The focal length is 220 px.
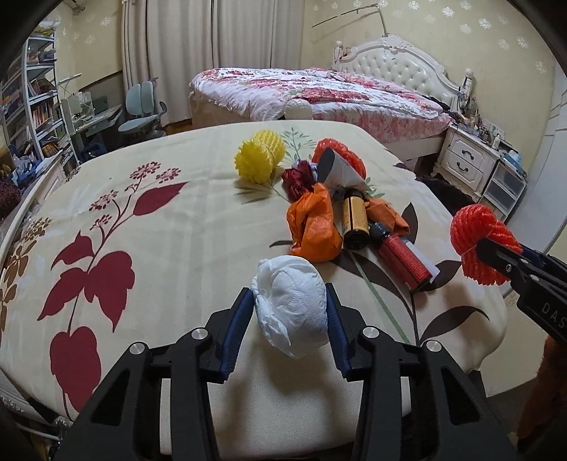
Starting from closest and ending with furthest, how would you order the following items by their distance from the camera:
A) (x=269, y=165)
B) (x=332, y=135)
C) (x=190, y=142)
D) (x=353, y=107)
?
(x=269, y=165)
(x=190, y=142)
(x=332, y=135)
(x=353, y=107)

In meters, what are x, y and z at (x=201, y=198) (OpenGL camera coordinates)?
(-0.096, 0.046, -0.234)

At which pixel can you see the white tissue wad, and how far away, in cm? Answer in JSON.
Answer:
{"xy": [291, 305], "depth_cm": 10.1}

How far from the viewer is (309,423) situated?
95mm

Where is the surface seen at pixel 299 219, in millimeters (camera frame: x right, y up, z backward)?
(11, 14, -167)

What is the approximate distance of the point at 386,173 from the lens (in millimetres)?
298

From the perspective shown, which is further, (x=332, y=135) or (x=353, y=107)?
(x=353, y=107)

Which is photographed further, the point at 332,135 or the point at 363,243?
the point at 332,135

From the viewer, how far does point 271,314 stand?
10.4cm

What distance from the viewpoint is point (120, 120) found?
171.8 centimetres

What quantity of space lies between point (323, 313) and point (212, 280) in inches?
3.85

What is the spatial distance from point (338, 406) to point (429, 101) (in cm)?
204.7

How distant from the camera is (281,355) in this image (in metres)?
0.126

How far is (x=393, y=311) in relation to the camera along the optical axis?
149mm

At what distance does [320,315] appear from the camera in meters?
0.098

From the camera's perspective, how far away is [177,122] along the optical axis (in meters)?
2.343

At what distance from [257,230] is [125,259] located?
5.40 inches

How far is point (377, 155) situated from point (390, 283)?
0.886ft
